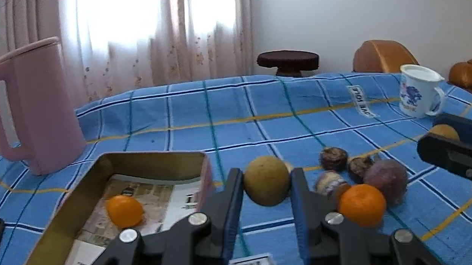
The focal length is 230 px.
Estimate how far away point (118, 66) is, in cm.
102.4
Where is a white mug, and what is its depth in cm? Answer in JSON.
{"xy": [418, 91], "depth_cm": 39.8}
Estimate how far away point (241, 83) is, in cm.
45.4
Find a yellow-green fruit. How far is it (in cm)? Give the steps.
Pixel: (265, 176)
Edges: (265, 156), (268, 206)
Size in the image = √((268 − 265)² + (206 − 156)²) = 50 px
Real size ≈ 2.6 cm
Distance = focal length × real size ÷ size in the image = 230 × 2.6 ÷ 50 = 12.0 cm
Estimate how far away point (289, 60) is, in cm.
206.0
